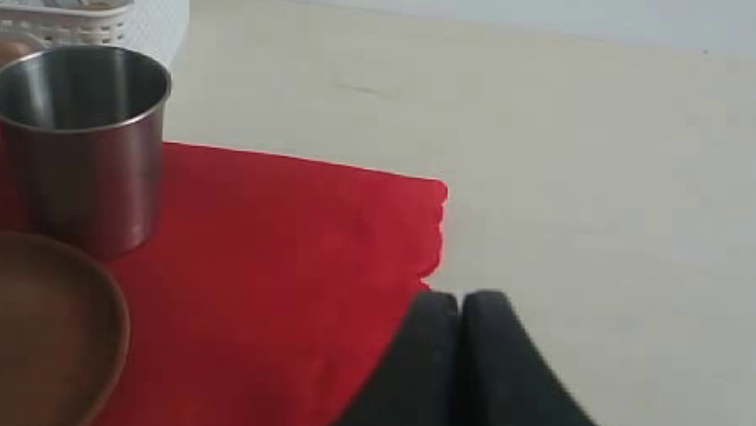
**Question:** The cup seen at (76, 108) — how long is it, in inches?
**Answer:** 4

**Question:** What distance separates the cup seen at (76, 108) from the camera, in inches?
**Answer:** 16

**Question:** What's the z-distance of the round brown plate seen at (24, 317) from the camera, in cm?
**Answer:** 35

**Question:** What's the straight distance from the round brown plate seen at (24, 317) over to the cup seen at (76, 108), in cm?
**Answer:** 11

